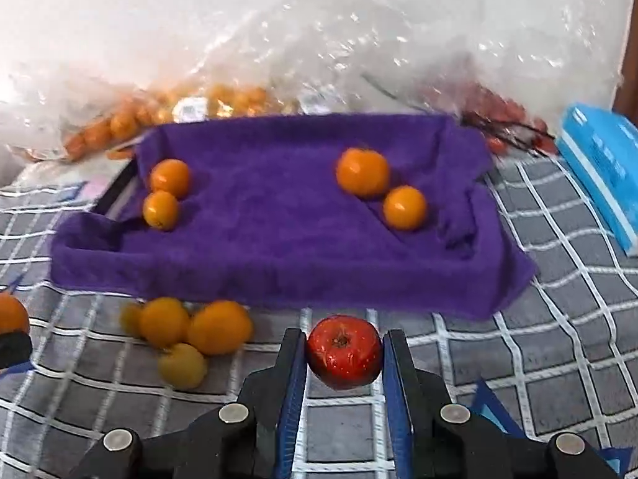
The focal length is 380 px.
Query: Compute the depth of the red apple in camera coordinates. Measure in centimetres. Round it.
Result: approx. 10 centimeters
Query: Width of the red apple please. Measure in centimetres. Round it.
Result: approx. 2 centimeters
